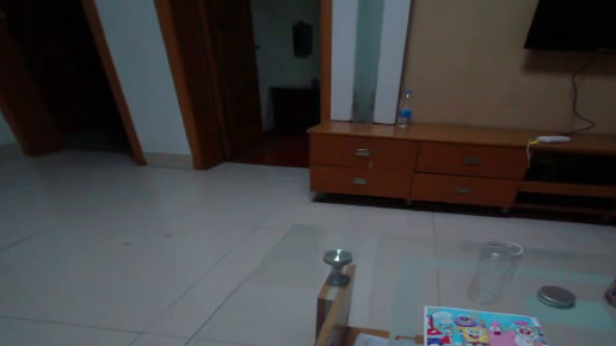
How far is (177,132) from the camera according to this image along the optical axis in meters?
2.426

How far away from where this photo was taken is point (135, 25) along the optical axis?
2.184m

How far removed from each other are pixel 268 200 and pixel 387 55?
1.053 metres

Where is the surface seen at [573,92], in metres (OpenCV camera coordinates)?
(1.225, -0.492, 1.753)

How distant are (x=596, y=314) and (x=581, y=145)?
1538 mm

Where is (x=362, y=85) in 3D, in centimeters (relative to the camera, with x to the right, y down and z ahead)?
(27.2, -52.9, 195.9)

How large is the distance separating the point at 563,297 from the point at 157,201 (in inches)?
74.55

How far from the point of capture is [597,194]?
1573mm

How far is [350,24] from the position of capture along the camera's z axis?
1.879 meters

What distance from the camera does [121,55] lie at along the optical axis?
2292mm

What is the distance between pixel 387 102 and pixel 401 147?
0.408 metres

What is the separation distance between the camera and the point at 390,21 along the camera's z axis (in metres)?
1.854

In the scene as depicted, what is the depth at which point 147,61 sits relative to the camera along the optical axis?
2272 mm

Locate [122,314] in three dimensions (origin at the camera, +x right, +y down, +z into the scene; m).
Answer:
(-0.529, 0.527, 1.039)

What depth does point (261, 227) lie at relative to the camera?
5.407 feet

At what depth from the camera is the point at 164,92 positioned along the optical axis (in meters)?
2.322
